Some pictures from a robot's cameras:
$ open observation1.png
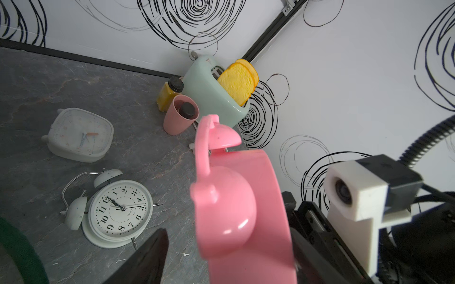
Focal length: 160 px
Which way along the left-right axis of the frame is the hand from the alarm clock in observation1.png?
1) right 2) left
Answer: 1)
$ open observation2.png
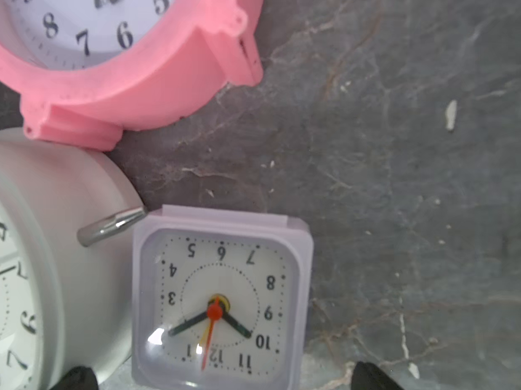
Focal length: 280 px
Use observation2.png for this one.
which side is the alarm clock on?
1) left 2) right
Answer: 1)
